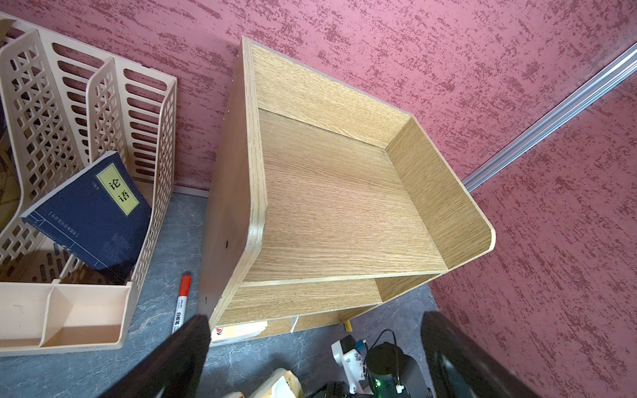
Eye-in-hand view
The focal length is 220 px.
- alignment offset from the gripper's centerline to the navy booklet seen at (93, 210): left 34.0 cm, then down 8.2 cm
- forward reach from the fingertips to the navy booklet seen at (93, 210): 23.4 cm
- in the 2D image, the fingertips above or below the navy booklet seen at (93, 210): below
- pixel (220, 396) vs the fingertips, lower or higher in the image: lower
